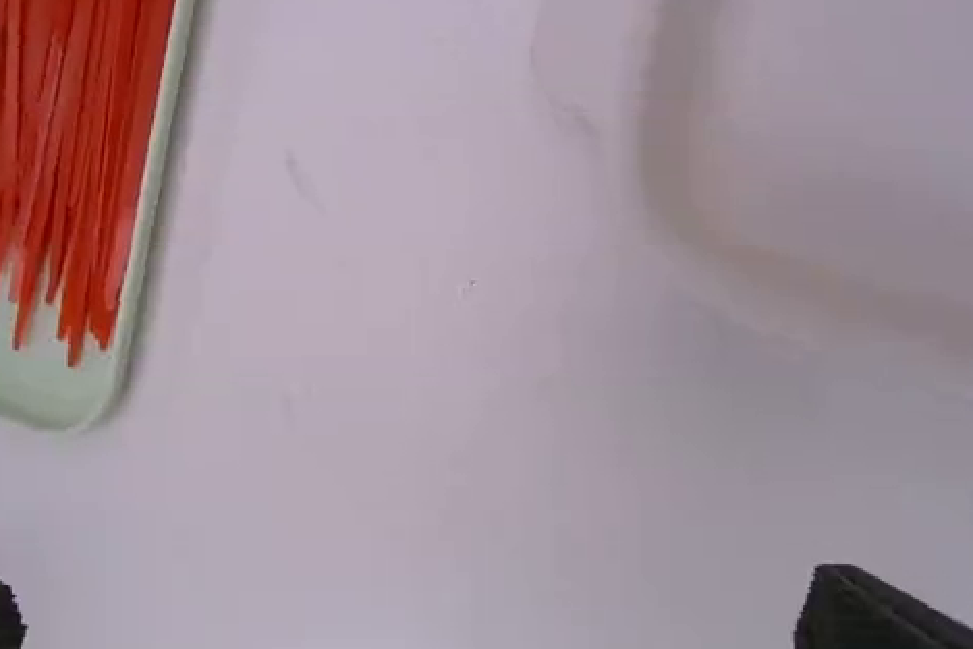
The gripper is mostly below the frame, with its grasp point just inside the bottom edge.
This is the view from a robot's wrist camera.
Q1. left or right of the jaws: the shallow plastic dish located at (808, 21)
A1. right

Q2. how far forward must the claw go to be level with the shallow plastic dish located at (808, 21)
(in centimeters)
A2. 17.3 centimeters

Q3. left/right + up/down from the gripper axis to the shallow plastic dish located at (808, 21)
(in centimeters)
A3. right 11.2 centimeters, then up 4.9 centimeters

